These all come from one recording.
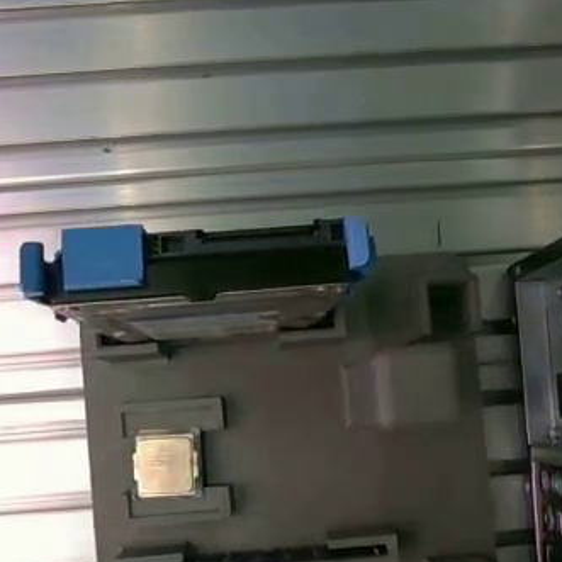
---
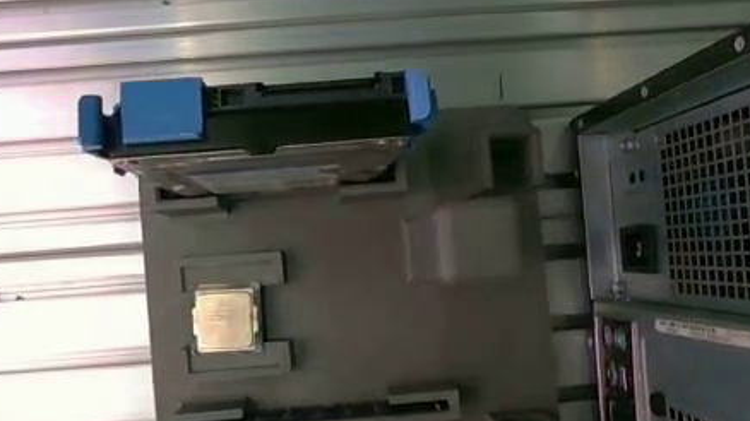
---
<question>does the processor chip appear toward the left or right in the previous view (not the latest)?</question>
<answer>left</answer>
